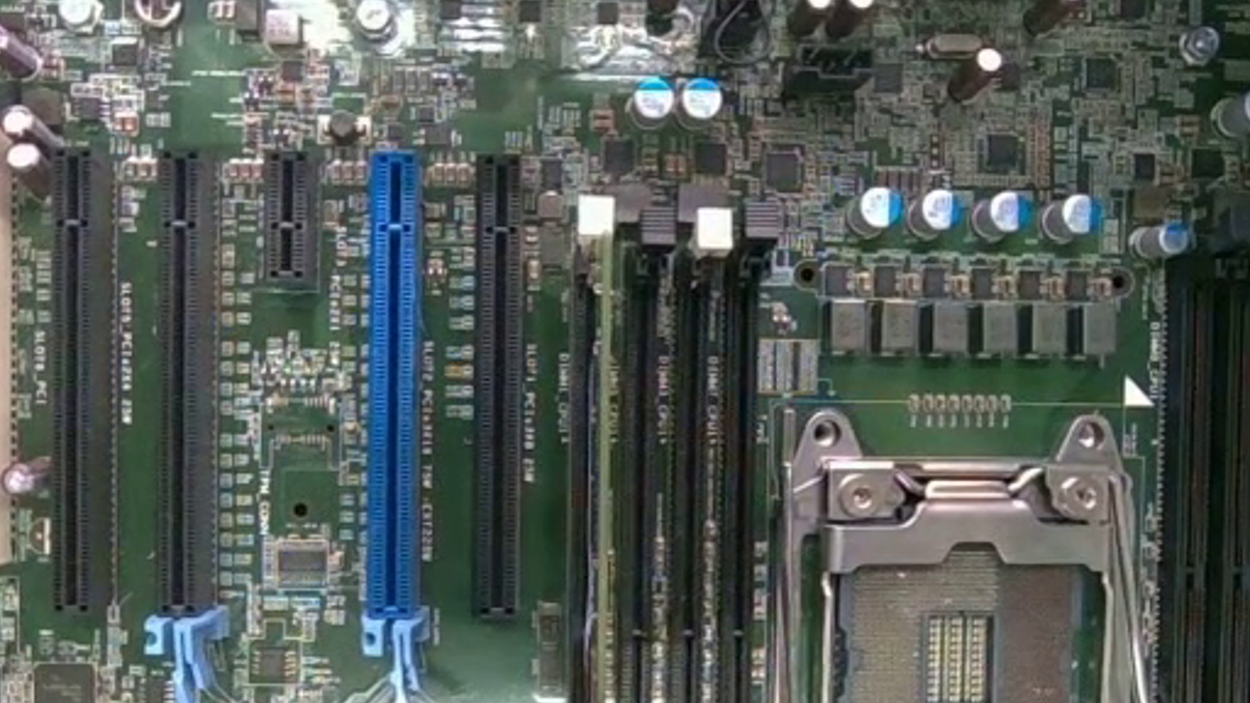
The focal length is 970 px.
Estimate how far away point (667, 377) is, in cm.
19.5
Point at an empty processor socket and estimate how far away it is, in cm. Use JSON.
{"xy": [965, 626], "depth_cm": 19.7}
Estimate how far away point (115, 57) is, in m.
0.190
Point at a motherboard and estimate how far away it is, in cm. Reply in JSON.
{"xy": [306, 479], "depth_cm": 19.4}
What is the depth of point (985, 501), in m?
0.194
